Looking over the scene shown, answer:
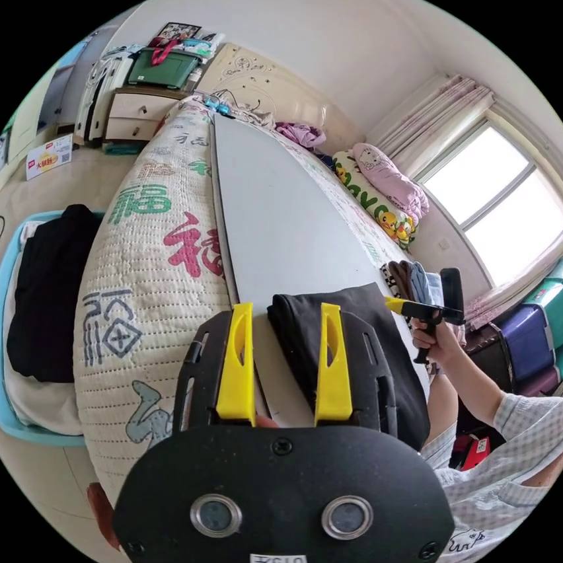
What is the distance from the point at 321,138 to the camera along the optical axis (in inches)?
57.38

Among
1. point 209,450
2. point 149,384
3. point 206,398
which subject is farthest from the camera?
point 149,384

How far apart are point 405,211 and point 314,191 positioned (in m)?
0.924

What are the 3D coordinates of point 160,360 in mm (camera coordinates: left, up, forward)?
(93, -57, 116)

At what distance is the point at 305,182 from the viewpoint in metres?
0.617

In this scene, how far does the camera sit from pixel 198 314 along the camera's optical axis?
0.519 ft

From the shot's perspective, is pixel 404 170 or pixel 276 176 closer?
pixel 276 176

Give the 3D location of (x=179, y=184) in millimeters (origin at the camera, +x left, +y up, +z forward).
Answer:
(172, 168, 267)

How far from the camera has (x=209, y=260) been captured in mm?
204

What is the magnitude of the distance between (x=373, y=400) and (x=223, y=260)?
20.1 centimetres

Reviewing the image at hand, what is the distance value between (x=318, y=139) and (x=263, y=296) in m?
1.882

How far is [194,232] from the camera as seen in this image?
217 mm

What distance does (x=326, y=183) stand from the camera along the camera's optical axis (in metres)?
0.916

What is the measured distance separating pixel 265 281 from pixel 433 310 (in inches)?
10.15

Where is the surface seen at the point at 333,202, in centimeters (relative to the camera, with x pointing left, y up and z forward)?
(-20.2, 31.5, 68.7)

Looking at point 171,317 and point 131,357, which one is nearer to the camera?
point 131,357

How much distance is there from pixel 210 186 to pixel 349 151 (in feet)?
5.531

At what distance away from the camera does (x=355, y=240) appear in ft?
1.741

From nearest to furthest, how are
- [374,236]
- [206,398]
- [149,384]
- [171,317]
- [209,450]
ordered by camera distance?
1. [209,450]
2. [206,398]
3. [149,384]
4. [171,317]
5. [374,236]

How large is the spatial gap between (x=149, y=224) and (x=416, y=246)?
1.941m

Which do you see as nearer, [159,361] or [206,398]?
[206,398]

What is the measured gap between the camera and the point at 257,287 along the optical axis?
8.05 inches

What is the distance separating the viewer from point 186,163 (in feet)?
1.048
